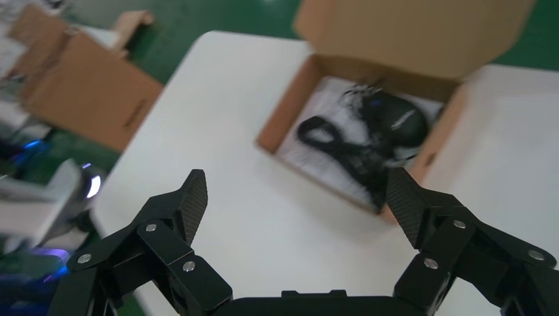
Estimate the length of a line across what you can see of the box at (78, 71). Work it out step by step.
Actual size ≈ 39.4 cm
Endpoints: (47, 121), (97, 43)
Size in the image = √((97 - 47)² + (121 - 43)²) = 93 px
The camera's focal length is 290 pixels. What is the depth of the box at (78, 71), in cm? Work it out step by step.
Distance = focal length · actual size / size in the image = 290 · 39.4 / 93 = 122.9 cm
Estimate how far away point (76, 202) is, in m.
1.926
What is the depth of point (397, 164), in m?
0.362
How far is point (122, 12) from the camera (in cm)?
333.2
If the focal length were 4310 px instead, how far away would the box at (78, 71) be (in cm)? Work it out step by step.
Distance = focal length · actual size / size in the image = 4310 · 39.4 / 93 = 1826.0 cm
